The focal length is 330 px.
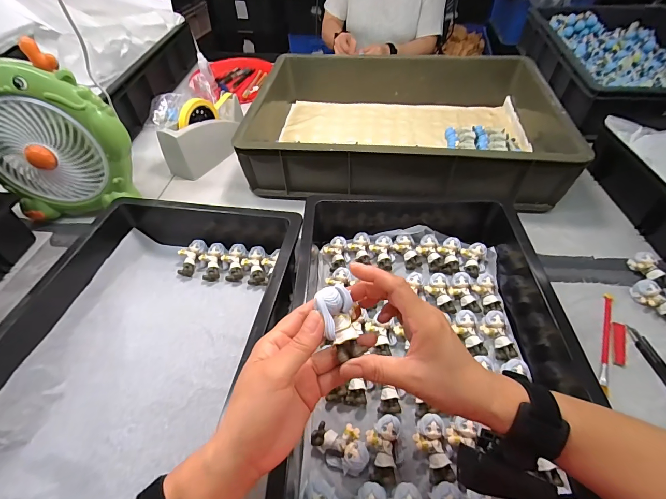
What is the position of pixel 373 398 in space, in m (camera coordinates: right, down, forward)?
(0.049, 0.182, 0.407)

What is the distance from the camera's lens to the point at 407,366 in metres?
0.258

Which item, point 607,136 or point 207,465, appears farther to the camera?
point 607,136

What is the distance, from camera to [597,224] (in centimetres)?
58.2

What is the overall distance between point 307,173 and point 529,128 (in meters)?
0.487

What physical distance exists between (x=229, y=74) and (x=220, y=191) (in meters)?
0.515

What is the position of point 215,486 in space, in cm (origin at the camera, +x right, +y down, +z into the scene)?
(-7.3, 14.6, 20.6)

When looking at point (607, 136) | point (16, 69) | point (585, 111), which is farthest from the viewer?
point (585, 111)

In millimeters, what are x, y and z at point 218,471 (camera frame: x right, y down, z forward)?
(-72, 138, 208)

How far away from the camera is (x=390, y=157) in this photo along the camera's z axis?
0.588 m

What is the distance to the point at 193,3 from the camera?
1.307 m

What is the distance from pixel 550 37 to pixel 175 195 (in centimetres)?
95.3

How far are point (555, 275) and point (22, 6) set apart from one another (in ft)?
4.359

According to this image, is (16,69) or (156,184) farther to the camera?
(156,184)

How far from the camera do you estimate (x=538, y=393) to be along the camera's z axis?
0.265 meters

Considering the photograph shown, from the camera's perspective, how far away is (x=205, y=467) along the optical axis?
8.24 inches

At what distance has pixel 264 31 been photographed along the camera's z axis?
2020mm

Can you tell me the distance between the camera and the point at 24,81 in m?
0.460

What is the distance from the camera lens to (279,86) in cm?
83.5

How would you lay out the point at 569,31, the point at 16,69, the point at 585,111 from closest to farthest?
the point at 16,69 → the point at 585,111 → the point at 569,31

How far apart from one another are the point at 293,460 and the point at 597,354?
0.408 metres

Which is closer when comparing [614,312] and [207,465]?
[207,465]

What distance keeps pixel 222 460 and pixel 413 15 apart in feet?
4.028
